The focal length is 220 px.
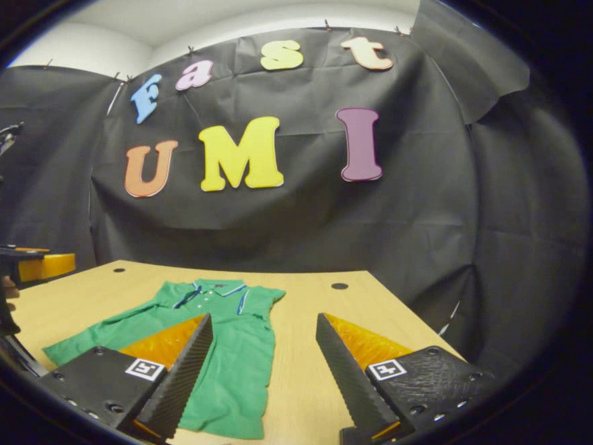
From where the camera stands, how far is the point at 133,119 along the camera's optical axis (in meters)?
0.81

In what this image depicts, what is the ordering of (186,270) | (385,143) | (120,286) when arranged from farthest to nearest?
(186,270) → (385,143) → (120,286)

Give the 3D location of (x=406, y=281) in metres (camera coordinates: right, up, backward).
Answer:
(0.410, -0.240, -0.693)

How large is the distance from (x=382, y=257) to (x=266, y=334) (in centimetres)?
53.8

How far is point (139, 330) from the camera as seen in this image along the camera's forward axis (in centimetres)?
32.0

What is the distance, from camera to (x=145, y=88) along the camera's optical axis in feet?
2.60

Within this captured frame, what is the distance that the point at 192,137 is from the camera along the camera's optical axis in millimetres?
797

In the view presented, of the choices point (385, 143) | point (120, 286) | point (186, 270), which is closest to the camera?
point (120, 286)

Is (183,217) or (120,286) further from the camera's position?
(183,217)

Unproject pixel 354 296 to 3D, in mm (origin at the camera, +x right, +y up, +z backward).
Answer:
(172, -235, -566)

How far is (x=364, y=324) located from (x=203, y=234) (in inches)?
27.27

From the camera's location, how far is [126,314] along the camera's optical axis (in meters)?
0.35

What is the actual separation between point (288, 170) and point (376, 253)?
47.1 cm

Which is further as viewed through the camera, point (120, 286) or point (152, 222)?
point (152, 222)

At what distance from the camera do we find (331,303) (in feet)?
1.75

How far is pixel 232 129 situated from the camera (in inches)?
30.43

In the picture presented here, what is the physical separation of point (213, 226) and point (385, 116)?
0.83 metres

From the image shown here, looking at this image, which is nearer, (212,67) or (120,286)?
(120,286)

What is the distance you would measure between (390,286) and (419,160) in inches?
20.79

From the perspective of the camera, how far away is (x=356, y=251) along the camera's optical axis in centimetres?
77.3

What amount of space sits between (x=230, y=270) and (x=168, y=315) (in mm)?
432

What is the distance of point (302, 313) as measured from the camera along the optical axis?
1.581ft

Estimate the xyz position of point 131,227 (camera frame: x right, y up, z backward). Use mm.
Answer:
(-796, -29, -820)
